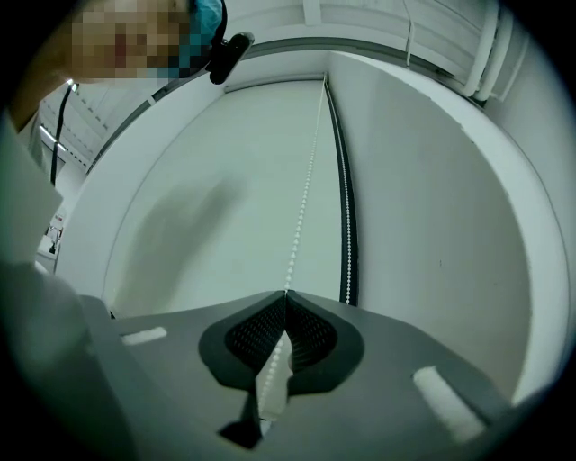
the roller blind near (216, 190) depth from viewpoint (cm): 29
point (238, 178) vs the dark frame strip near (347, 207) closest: dark frame strip near (347, 207)
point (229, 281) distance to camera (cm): 21
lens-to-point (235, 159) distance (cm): 33
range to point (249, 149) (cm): 34
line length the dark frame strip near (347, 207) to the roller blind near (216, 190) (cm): 29
